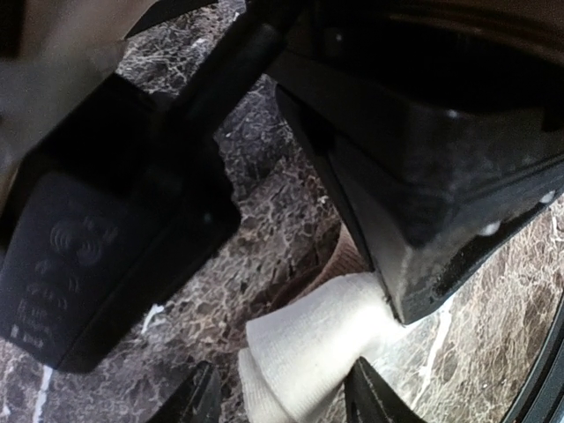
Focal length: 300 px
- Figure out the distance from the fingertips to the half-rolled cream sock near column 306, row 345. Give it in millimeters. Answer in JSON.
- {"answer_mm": 18}
